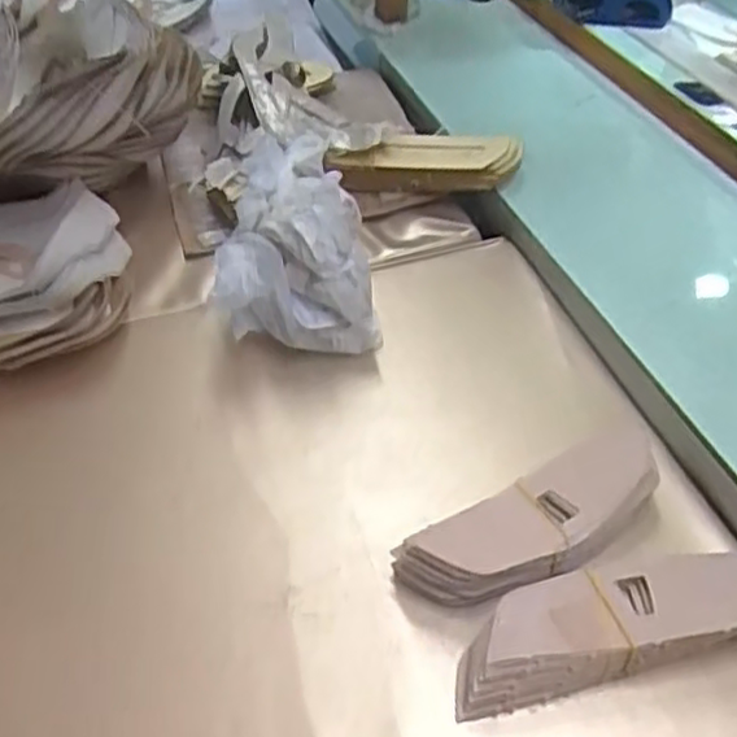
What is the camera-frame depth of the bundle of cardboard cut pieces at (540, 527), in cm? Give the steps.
Edges: (398, 582), (652, 445)
Actual size across the line of sight ≈ 16.7 cm
Size in the image = √((652 - 398)² + (582 - 445)²) = 289 px
Focal length ≈ 850 px
Distance = focal length × actual size / size in the image = 850 × 16.7 / 289 = 49.1 cm
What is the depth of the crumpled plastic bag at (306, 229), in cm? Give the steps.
Edges: (302, 135), (302, 350)
Actual size across the line of sight ≈ 16.8 cm
Size in the image = 350 - 135 = 215 px
Distance = focal length × actual size / size in the image = 850 × 16.8 / 215 = 66.4 cm
